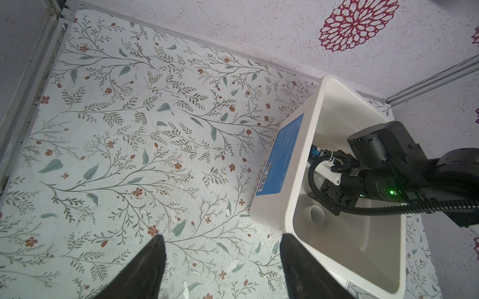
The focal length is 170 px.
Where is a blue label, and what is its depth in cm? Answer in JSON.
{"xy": [273, 176], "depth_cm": 35.6}
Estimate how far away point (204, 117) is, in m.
0.42
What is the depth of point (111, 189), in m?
0.32
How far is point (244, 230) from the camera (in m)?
0.38
